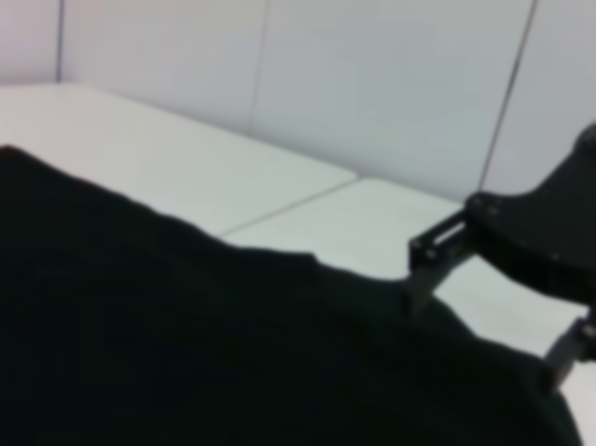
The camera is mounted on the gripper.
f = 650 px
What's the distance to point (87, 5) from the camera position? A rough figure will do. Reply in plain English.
Somewhere near 1147 millimetres.
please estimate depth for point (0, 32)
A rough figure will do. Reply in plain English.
Looks like 1043 millimetres.
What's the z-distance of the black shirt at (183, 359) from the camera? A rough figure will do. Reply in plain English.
It's about 441 millimetres away.
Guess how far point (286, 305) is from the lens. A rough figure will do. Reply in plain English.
Point (286, 305) sits about 522 millimetres away.
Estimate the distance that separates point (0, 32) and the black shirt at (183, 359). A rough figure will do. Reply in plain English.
roughly 817 millimetres
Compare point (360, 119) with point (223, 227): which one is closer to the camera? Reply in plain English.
Point (223, 227) is nearer.
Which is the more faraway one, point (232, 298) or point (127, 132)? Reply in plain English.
Looks like point (127, 132).
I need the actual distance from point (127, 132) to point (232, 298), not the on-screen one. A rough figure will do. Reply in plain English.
509 millimetres or so.
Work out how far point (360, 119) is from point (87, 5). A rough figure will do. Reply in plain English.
approx 528 millimetres
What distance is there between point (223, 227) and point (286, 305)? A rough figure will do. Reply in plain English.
They're about 192 millimetres apart.
